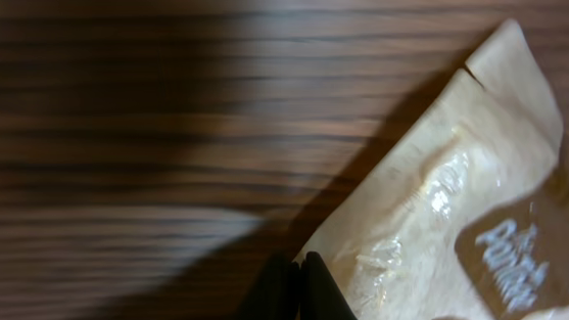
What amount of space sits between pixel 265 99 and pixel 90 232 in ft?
0.22

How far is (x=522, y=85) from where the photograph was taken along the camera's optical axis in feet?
0.37

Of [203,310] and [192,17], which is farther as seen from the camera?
[203,310]

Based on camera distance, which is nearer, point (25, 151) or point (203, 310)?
point (25, 151)

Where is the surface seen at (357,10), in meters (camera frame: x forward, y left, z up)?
(0.093, -0.021, 0.043)

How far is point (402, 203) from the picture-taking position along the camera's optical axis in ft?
0.36

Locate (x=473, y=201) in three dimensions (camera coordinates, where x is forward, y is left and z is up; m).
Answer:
(0.117, -0.067, -0.015)

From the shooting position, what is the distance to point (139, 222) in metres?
0.10

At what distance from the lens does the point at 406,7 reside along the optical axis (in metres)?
0.10

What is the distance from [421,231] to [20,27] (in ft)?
0.42

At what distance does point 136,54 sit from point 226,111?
0.091ft

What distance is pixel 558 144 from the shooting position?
4.98 inches

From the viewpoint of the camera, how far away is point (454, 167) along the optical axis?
11.1 centimetres

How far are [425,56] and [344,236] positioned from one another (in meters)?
0.06

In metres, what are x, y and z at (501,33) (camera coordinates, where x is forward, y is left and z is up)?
(0.103, -0.069, 0.041)

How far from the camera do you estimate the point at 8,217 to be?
0.09 metres

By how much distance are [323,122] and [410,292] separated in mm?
71

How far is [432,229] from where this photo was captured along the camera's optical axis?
0.379 feet

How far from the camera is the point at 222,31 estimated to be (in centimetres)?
8.9

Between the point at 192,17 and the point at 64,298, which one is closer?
the point at 192,17

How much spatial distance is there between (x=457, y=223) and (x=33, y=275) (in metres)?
0.14
